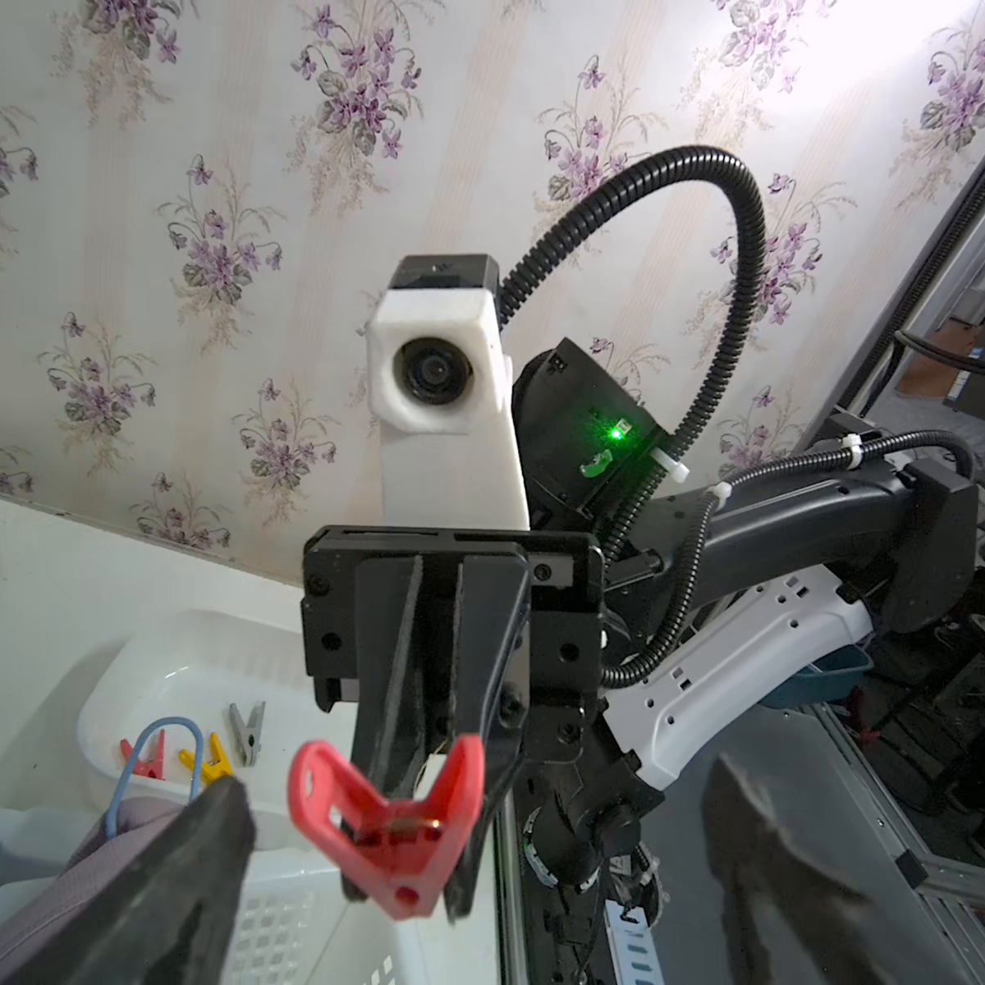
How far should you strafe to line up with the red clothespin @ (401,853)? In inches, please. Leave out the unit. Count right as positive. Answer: -0.6
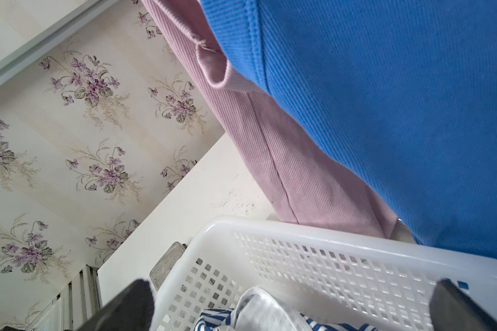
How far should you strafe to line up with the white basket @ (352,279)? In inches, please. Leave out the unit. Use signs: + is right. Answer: +2.3
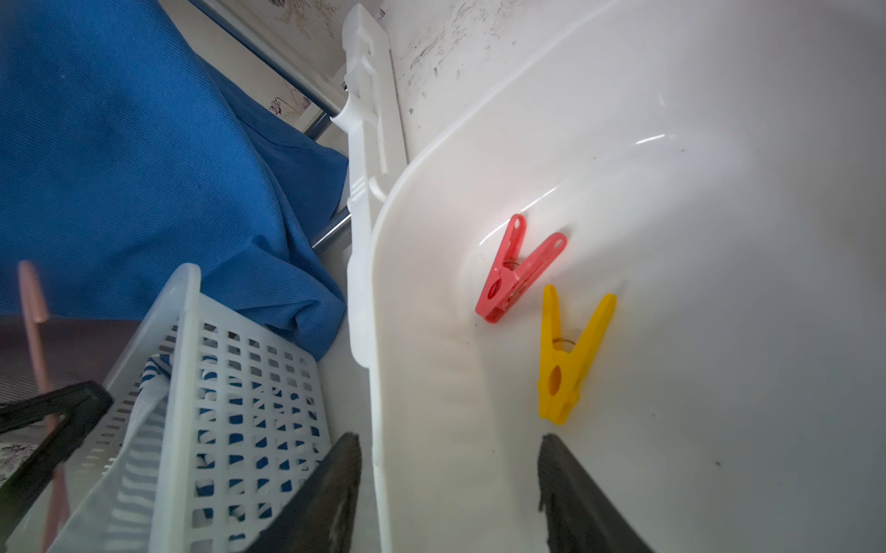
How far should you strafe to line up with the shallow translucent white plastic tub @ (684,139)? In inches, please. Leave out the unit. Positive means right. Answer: +4.0
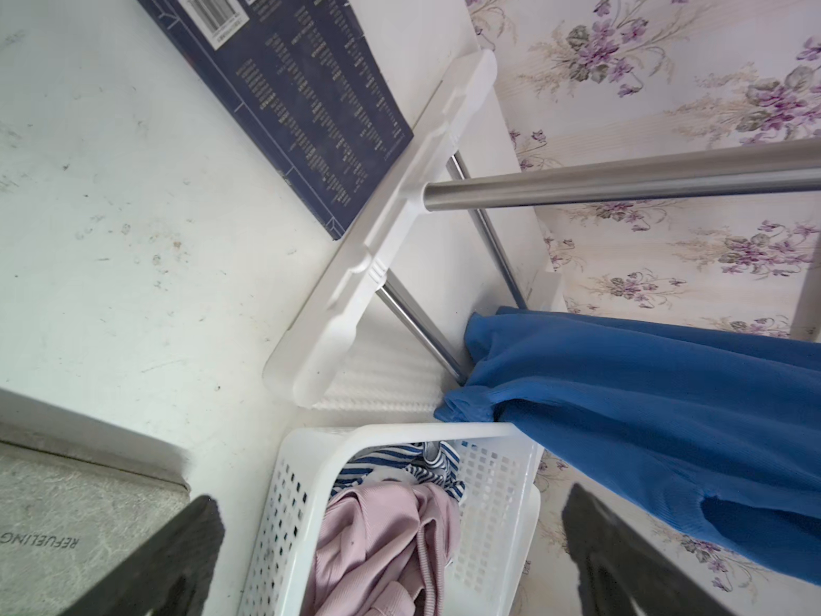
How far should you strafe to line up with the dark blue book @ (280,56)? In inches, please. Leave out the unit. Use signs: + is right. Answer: -3.2
